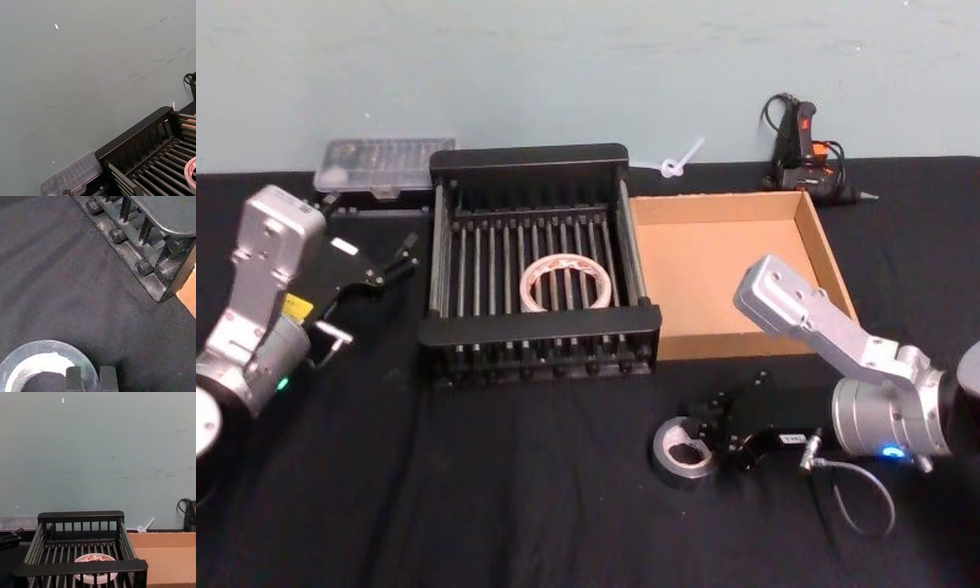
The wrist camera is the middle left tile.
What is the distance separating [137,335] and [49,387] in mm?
65

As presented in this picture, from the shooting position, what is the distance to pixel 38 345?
18.8 centimetres

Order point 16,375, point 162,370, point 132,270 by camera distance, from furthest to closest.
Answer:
point 132,270
point 162,370
point 16,375

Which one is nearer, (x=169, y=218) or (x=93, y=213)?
(x=169, y=218)

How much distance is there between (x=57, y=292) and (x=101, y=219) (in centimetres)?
6.9

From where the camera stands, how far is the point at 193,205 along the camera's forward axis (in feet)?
0.50

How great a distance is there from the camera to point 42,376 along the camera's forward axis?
19.6 cm

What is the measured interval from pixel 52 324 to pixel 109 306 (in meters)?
0.04

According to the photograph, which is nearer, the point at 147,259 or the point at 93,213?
the point at 147,259

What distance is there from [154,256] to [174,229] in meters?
0.07

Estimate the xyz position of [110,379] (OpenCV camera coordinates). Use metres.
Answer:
(0.006, 0.044, 0.170)

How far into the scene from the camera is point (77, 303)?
222mm

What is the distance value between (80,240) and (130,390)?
4.50 inches

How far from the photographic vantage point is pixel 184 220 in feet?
0.49

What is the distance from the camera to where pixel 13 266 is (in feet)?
0.77

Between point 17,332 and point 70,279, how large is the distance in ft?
0.17

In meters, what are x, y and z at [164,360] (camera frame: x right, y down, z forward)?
(0.042, 0.042, 0.208)

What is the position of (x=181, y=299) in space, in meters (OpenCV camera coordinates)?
(0.057, 0.004, 0.227)

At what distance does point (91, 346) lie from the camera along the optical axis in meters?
0.21

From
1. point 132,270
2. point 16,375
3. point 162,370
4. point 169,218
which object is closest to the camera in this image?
point 169,218

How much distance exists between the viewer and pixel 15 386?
183mm

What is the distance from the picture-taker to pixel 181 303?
0.744ft

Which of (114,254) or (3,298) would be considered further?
(114,254)
